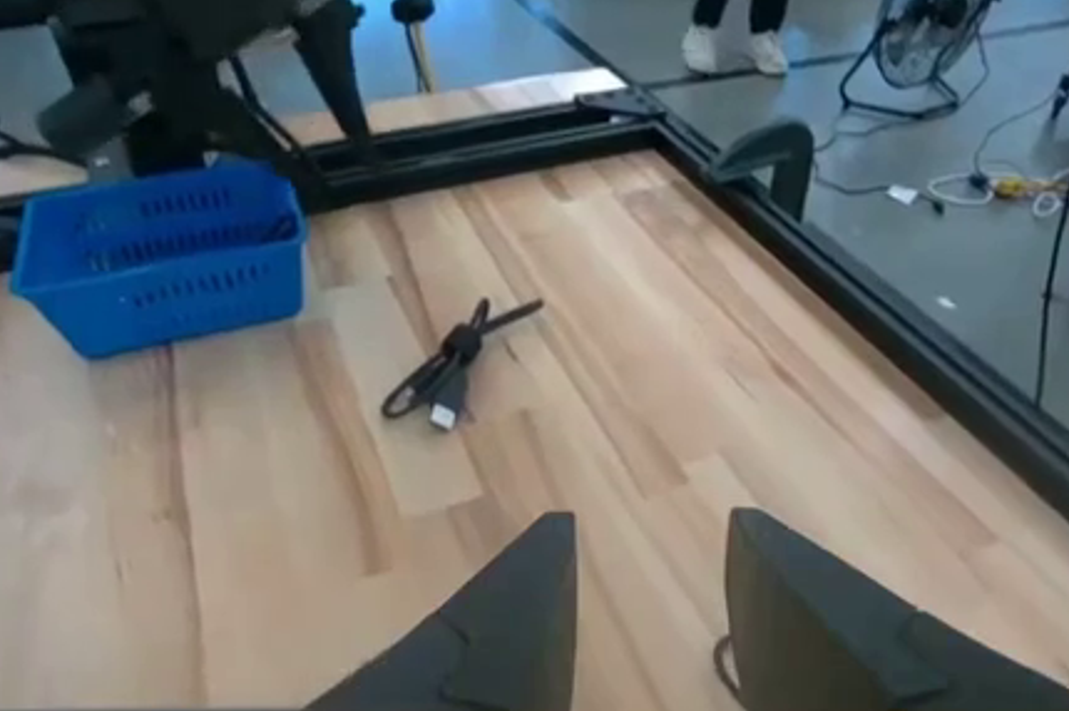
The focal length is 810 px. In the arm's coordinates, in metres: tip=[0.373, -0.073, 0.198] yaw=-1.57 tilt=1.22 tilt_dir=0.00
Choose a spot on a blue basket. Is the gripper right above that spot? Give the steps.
Blue basket: pixel (123, 289)
Where the gripper would land: below the image
Gap right in the image ≈ -0.259 m
Gap up in the image ≈ 0.297 m
Image right, in the arm's axes = (cos(yaw), sin(yaw)) = (cos(-1.57), sin(-1.57)) = (0.001, -1.000)
Image up, in the arm's axes = (-sin(yaw), cos(yaw)) = (1.000, 0.001)
Move = gap right × image right + gap up × image up = -0.259 × (0.001, -1.000) + 0.297 × (1.000, 0.001) = (0.297, 0.259) m
New position = tip + move = (0.373, -0.073) + (0.297, 0.259) = (0.670, 0.186) m
Length of the move = √(0.297² + 0.259²) = 0.394 m
Lined up (within 0.02 m)? 0.394 ≥ 0.02, so no
